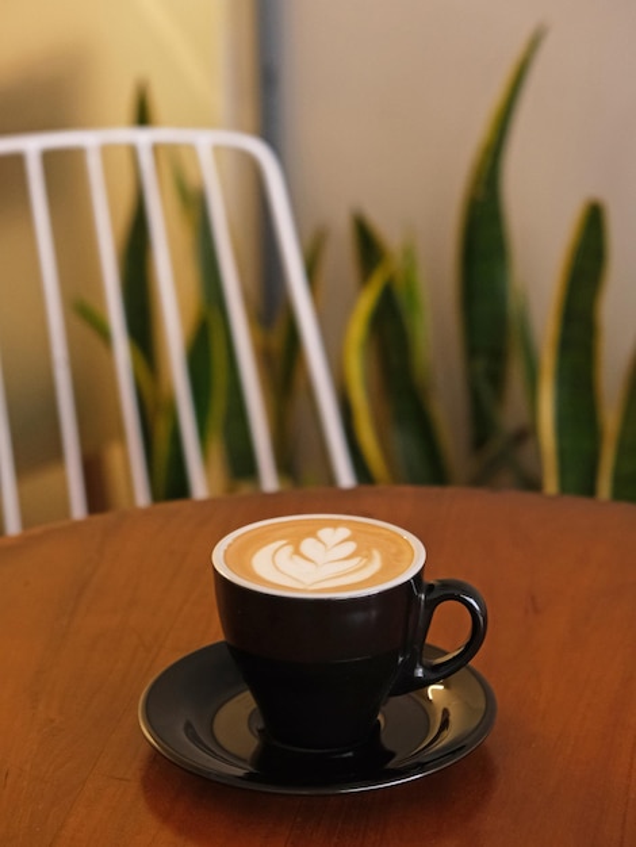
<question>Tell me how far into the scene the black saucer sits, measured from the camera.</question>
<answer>798 mm.</answer>
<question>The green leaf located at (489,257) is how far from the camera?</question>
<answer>1856 mm.</answer>
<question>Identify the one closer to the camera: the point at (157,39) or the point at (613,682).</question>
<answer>The point at (613,682).</answer>
